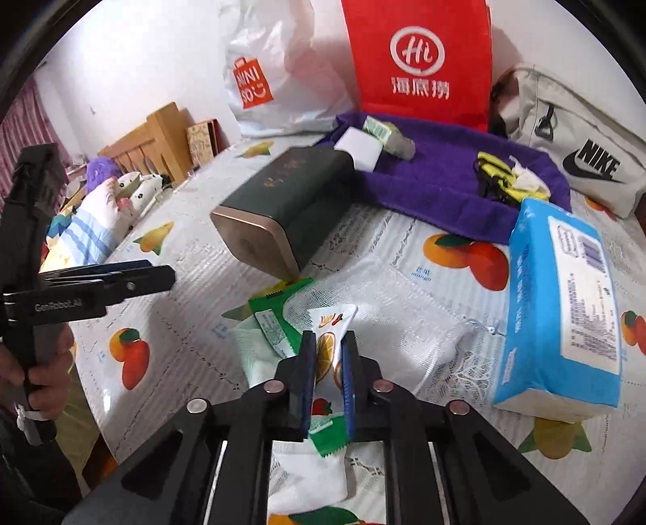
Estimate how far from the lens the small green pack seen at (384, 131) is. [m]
0.27 m.
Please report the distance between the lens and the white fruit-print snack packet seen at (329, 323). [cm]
13 cm.
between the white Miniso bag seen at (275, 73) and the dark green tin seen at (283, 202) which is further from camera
The white Miniso bag.
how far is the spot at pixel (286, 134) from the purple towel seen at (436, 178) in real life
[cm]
30 cm.
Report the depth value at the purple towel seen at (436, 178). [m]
0.27 m.
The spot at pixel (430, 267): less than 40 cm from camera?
Yes.
